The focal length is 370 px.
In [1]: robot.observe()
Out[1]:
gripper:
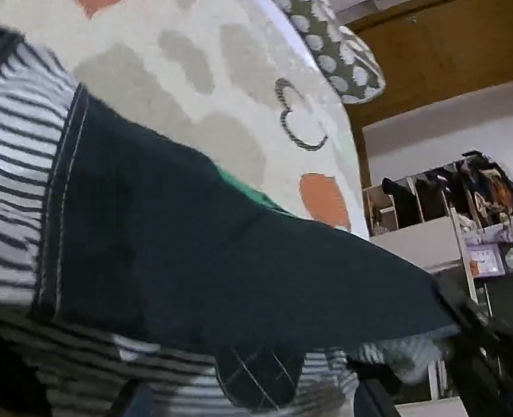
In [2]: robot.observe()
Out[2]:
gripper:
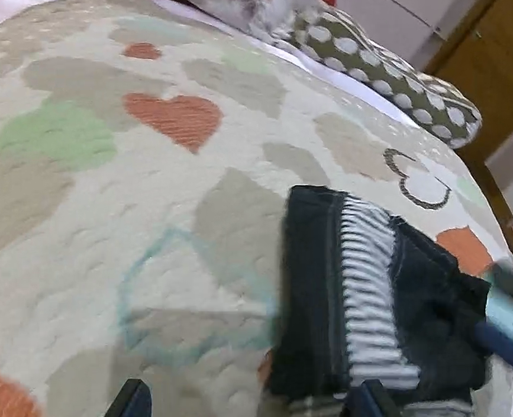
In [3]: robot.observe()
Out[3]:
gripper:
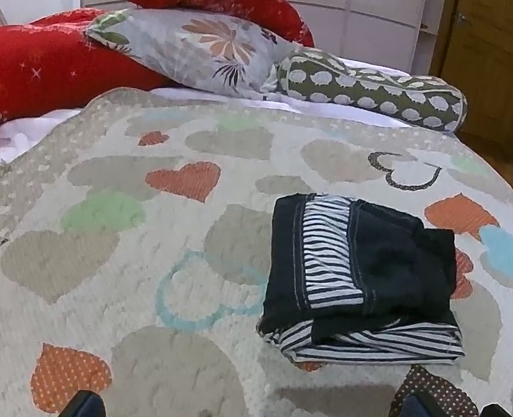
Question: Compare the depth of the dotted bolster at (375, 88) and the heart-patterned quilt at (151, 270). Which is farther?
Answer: The dotted bolster is more distant.

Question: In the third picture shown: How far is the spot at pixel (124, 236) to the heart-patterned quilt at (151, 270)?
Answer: roughly 6.0 cm

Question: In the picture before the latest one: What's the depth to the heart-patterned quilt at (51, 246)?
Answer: It's 18.1 cm away.

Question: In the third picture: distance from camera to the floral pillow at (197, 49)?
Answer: Estimated at 71.0 cm.

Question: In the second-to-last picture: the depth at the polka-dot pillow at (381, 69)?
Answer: It's 63.7 cm away.

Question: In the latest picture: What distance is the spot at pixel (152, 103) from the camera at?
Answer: It's roughly 67.8 cm from the lens.

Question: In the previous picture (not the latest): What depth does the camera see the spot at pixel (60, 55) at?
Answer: 32.6 cm or so.

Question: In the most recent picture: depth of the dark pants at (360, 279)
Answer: Roughly 23.9 cm from the viewpoint.

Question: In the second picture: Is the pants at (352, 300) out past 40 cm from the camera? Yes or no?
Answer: No.

